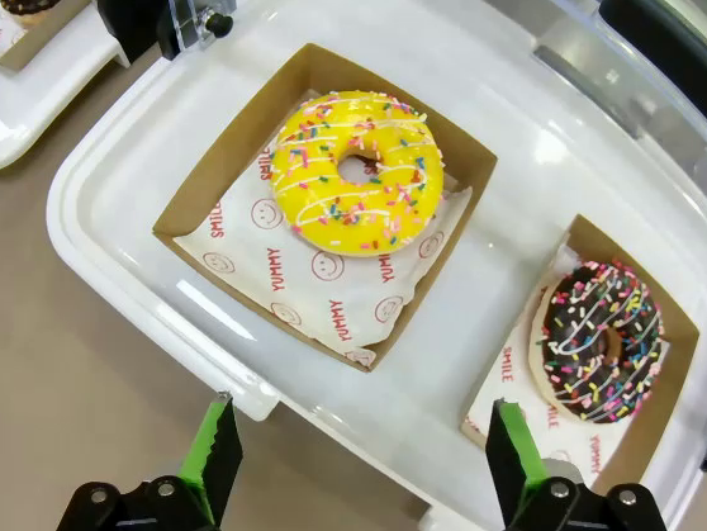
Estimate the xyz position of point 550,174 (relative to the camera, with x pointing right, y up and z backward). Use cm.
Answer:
(13.2, 6.2, -28.4)

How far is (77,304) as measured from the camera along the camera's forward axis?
0.23 meters

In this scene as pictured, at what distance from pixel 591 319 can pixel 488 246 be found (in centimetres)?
7.6

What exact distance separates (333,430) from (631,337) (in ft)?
0.59

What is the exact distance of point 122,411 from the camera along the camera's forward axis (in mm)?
225

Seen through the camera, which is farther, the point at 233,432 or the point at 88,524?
the point at 233,432

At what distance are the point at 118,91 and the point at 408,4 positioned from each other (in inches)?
8.38

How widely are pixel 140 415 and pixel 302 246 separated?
13.2cm

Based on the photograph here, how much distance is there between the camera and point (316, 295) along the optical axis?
0.25 m

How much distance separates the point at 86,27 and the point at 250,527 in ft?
1.14

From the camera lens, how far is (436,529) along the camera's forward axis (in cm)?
20.9

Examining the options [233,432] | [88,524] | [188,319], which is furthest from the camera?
[188,319]

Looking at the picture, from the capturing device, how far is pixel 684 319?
0.814ft

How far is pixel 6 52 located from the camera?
8.95 inches

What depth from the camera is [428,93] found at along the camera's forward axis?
28.4 centimetres

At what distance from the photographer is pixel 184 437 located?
0.23 m

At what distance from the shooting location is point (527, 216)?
27.5 cm

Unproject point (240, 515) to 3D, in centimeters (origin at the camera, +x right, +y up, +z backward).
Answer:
(-6.2, -13.8, -22.2)

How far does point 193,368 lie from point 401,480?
0.390ft

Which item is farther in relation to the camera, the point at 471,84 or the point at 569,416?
the point at 471,84

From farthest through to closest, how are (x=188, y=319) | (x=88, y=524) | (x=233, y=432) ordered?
(x=188, y=319)
(x=233, y=432)
(x=88, y=524)

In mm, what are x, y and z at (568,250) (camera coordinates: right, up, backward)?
(134, 10, -265)

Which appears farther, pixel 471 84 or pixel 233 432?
pixel 471 84
